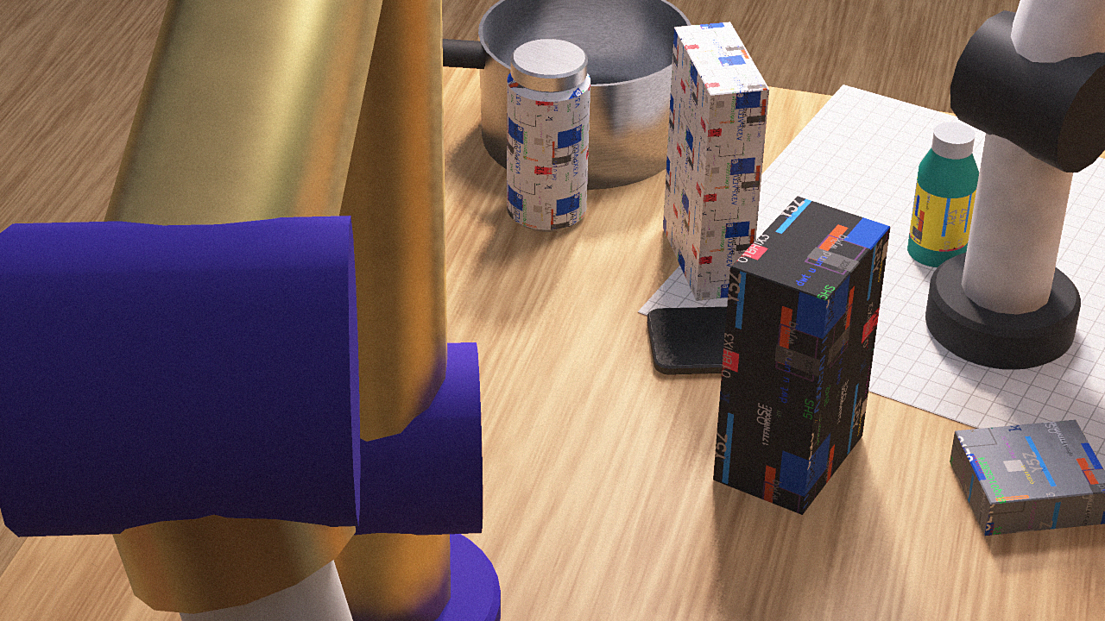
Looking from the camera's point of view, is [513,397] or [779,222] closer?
[779,222]

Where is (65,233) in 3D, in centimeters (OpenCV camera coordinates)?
(-16.1, -2.6, 70.8)

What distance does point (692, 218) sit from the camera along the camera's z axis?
5.044 feet

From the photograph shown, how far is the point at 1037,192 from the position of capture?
4.693 ft

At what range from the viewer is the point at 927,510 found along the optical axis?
1.38 m

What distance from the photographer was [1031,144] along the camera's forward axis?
1.40 meters

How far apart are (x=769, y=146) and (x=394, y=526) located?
67.2cm

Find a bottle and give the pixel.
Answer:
[943,197]

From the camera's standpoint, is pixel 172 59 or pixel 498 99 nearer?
pixel 172 59

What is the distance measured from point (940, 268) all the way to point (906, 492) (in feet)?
0.69

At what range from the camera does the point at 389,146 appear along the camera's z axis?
1039 millimetres

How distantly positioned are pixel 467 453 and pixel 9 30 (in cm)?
270.6

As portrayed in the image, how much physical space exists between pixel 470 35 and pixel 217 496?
3003 millimetres

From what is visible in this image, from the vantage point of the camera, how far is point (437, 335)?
1.13 metres

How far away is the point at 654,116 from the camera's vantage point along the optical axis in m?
1.66

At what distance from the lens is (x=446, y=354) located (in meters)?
1.16

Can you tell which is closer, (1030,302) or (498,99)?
(1030,302)

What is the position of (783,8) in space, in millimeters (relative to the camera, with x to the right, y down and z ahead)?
(406, -532, 3752)
